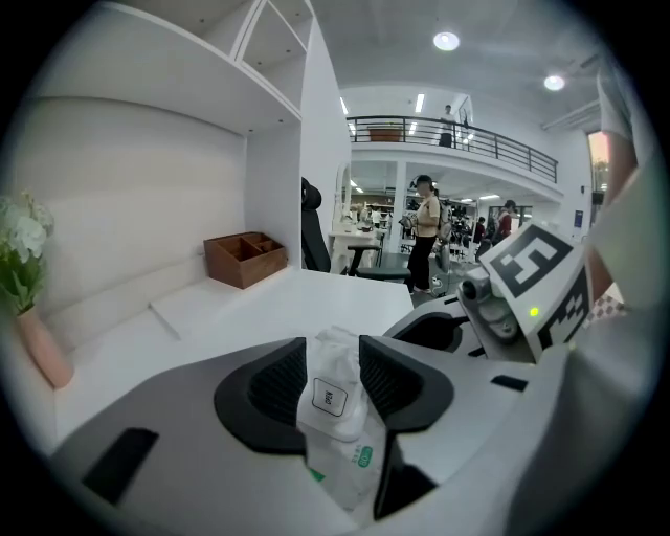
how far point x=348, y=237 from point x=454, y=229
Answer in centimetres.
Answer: 367.4 cm
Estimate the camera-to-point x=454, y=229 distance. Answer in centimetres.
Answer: 349.8 cm
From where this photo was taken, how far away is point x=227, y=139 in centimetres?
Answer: 38.0 cm
